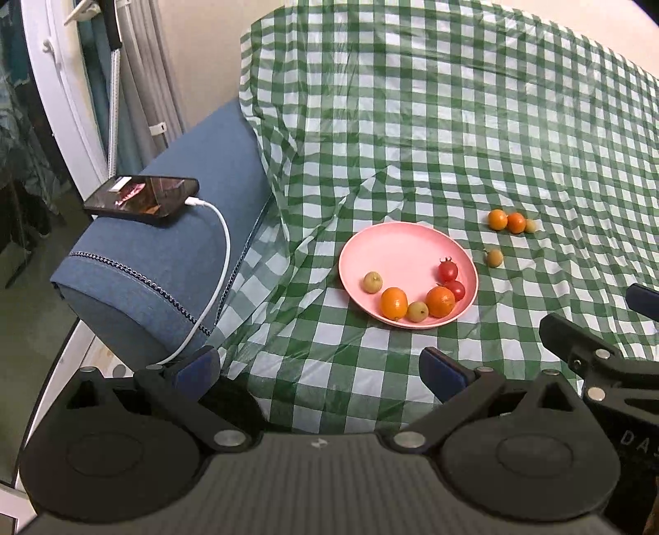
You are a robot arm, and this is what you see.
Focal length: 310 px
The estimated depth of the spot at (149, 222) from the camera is 0.29 m.
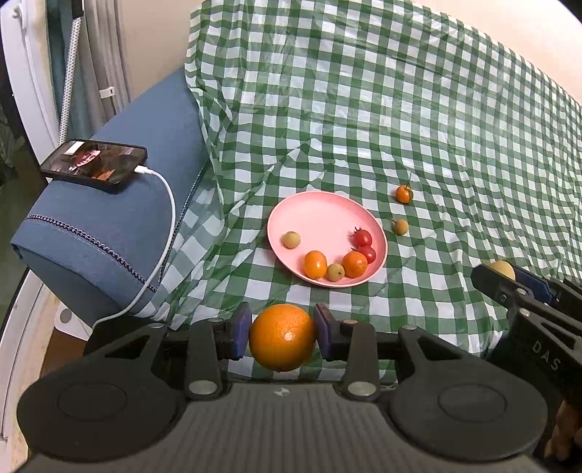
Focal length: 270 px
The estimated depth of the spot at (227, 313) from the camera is 0.34 m.
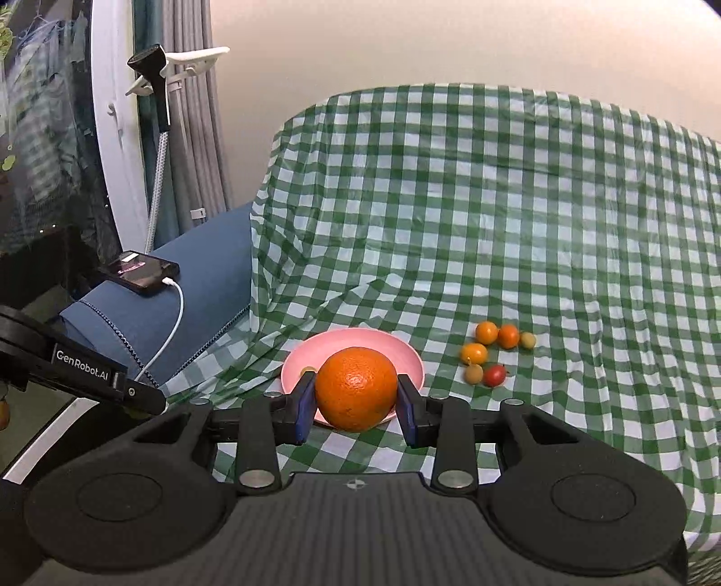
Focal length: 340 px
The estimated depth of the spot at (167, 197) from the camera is 0.87 m.
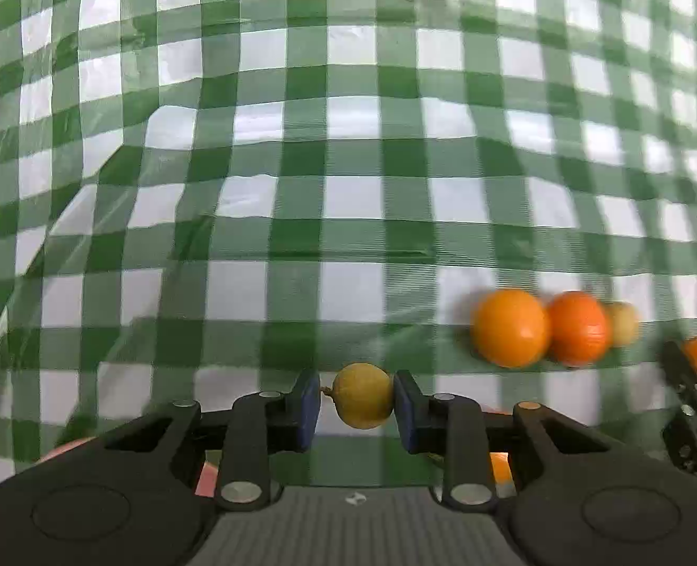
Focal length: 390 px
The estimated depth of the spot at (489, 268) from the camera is 0.20 m.
